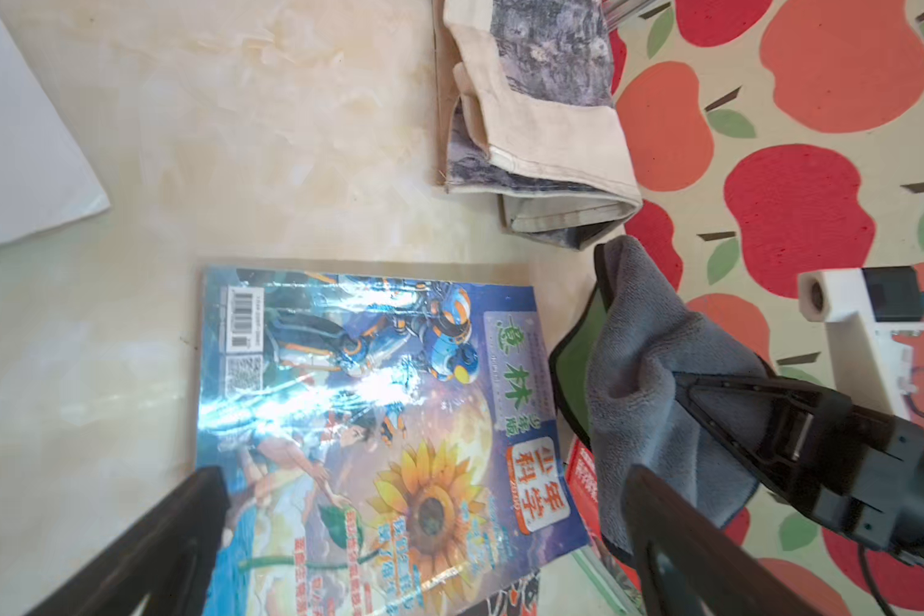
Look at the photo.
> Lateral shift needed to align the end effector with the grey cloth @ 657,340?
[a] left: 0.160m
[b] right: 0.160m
b
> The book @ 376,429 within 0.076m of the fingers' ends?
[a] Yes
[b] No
b
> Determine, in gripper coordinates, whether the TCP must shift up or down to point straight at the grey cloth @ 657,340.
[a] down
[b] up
a
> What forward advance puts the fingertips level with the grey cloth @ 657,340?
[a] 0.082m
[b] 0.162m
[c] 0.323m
b
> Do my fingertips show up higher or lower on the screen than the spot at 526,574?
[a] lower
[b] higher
b
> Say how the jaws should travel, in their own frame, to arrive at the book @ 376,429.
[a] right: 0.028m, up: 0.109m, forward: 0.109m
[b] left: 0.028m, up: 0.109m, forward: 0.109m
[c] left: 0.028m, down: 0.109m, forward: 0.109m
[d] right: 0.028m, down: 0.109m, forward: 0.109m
c
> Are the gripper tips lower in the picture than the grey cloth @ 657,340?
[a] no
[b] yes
b
